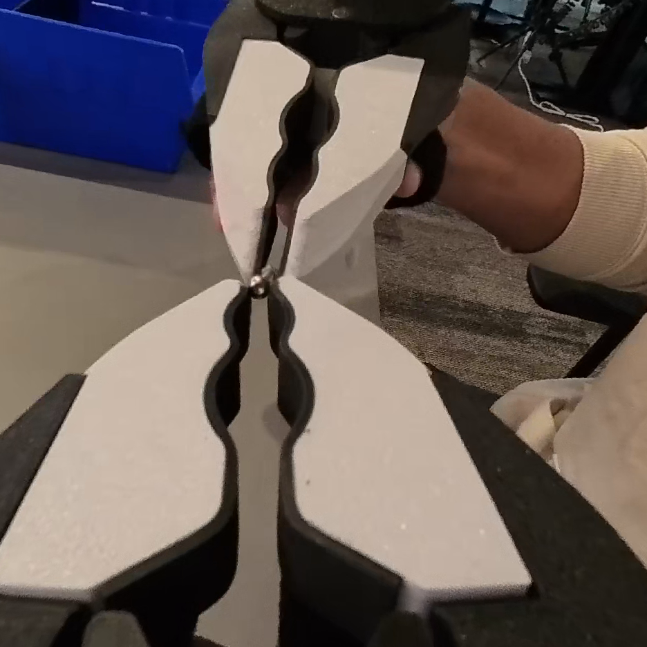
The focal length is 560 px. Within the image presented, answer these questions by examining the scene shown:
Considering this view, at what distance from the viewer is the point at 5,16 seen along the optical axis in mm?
337

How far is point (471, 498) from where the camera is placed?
0.076m

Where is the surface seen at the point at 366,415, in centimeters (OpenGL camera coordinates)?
(0.6, -1.4, -8.8)

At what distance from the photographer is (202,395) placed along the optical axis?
0.089m

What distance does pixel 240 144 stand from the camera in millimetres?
175

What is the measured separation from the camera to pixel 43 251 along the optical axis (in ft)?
1.114

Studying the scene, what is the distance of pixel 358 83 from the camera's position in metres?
0.188

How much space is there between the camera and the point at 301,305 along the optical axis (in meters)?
0.113

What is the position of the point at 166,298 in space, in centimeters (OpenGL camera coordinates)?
(-9.9, 1.5, -33.7)

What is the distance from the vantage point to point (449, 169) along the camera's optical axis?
34.1 centimetres

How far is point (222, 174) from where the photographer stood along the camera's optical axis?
0.171 m

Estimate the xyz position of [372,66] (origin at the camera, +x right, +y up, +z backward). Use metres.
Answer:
(0.015, 0.087, -0.192)
